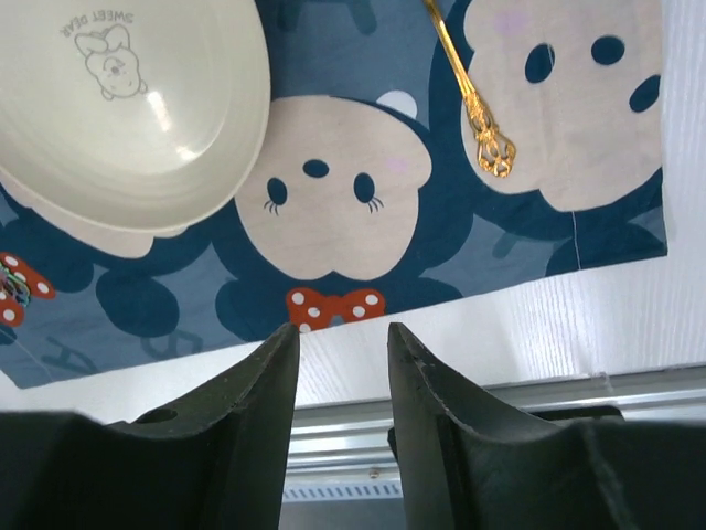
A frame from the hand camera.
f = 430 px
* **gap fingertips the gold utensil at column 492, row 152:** 16 cm
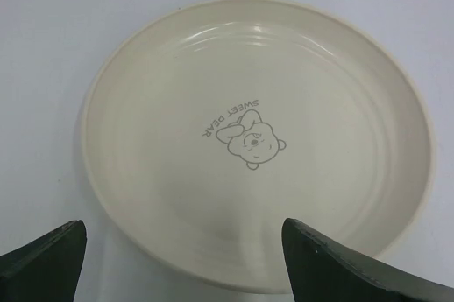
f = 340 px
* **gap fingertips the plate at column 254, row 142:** 10 cm
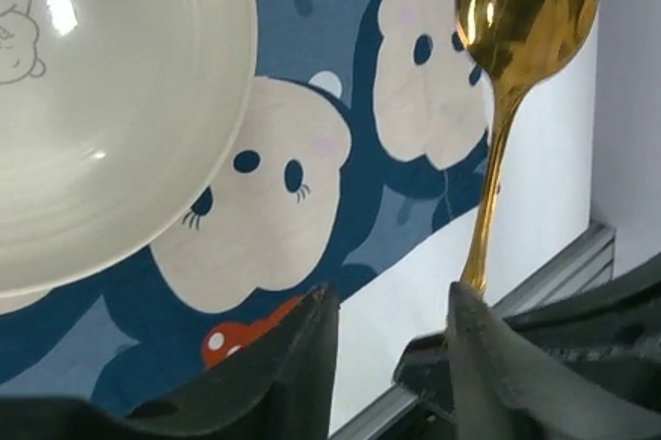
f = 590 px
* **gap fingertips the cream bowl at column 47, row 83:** 18 cm
